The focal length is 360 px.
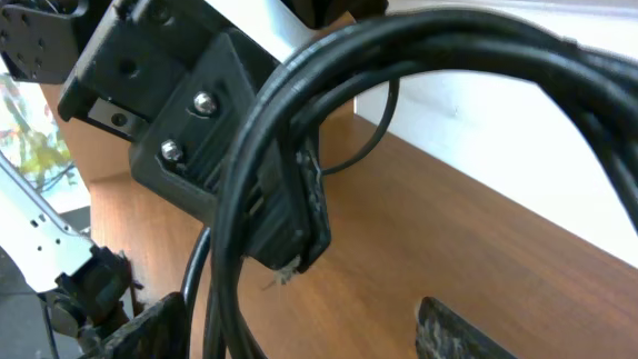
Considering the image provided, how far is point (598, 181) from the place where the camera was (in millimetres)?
617

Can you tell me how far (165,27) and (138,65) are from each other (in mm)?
18

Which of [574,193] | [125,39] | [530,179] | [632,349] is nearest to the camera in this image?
[125,39]

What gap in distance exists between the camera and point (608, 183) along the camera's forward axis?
60.7cm

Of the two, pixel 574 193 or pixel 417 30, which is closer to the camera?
pixel 417 30

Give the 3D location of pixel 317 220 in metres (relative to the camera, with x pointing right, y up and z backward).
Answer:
(-0.001, -0.012, -0.101)

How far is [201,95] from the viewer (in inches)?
4.87

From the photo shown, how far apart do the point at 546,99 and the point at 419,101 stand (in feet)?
1.042

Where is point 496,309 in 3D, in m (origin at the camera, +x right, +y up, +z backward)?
(0.263, -0.194, -0.542)

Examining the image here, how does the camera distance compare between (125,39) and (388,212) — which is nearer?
(125,39)

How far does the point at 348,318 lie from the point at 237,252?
0.485 m

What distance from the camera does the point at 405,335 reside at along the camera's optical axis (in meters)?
0.509

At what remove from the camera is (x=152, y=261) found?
64.7 cm

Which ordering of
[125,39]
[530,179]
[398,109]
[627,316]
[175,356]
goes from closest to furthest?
[175,356]
[125,39]
[627,316]
[530,179]
[398,109]

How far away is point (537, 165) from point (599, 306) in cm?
26.9

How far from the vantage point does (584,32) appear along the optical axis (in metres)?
0.578

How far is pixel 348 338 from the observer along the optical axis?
0.508 metres

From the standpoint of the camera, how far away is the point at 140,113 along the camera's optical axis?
5.31 inches

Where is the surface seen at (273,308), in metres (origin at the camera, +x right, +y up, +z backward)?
(-0.070, -0.199, -0.554)

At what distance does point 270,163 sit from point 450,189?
776mm

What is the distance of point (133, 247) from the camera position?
68.4cm

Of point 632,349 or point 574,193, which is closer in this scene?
point 632,349

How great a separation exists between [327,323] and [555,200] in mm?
495
